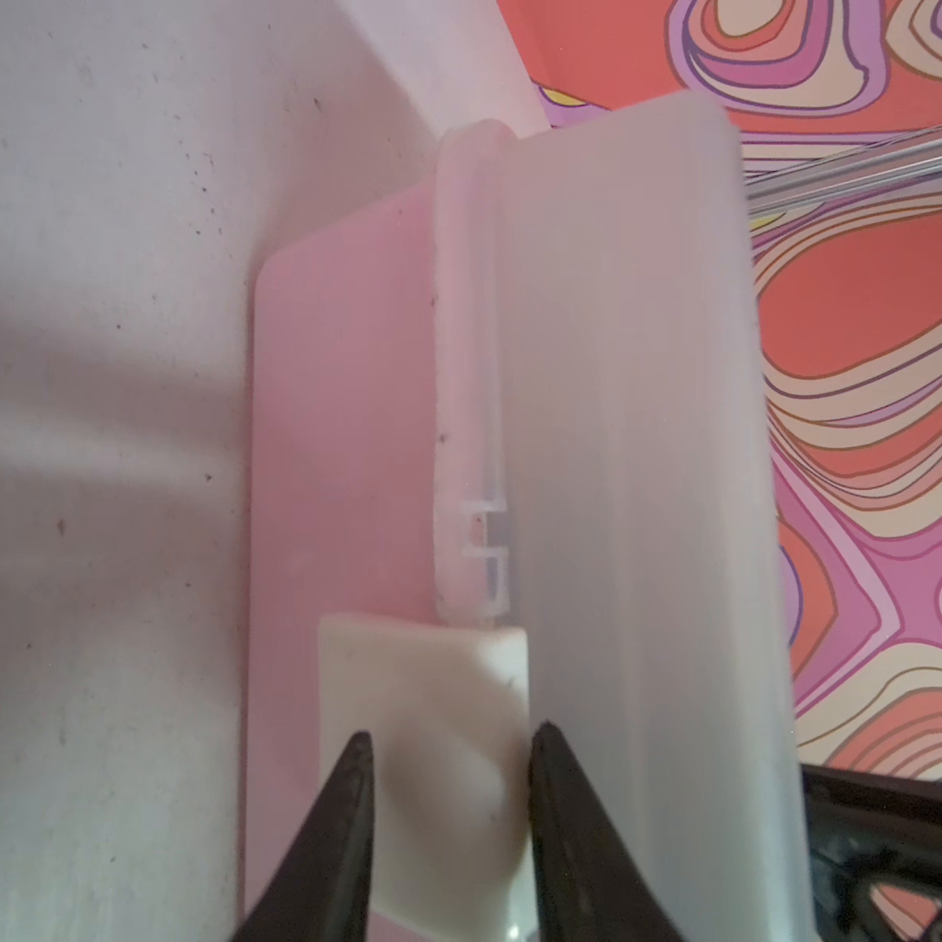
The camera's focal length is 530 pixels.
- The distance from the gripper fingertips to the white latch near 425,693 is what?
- Close to 0.6 inches.
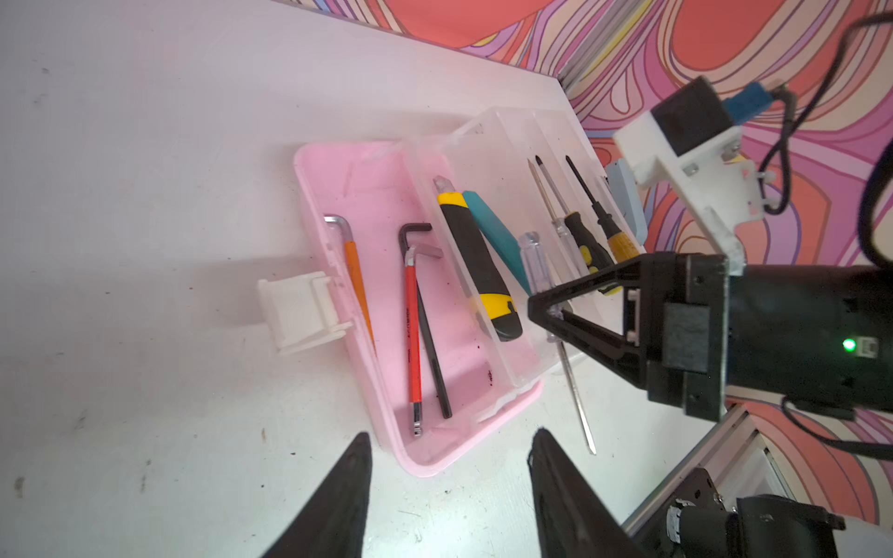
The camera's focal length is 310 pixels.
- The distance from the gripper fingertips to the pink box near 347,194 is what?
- Close to 12.1 inches.
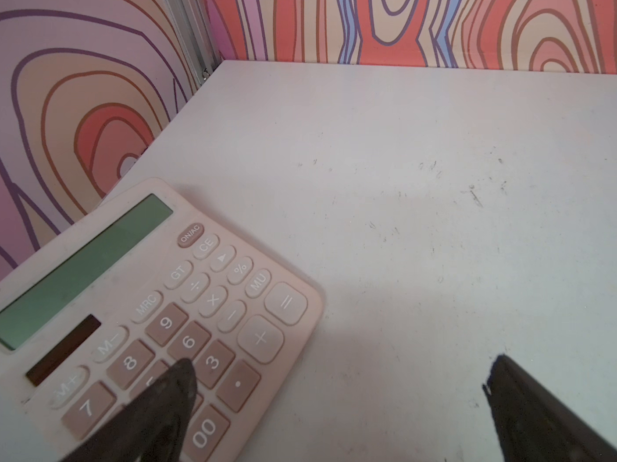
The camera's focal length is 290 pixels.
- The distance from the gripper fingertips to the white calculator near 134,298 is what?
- Close to 5.3 inches.
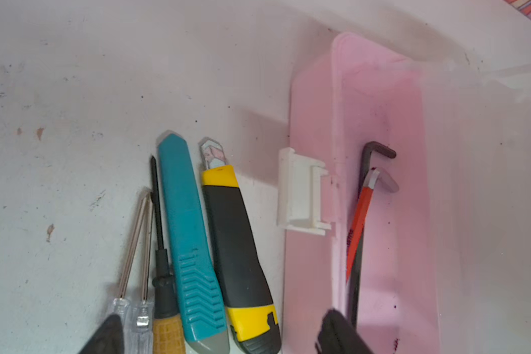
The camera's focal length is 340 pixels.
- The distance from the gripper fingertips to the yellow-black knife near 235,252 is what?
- Close to 6.8 inches.
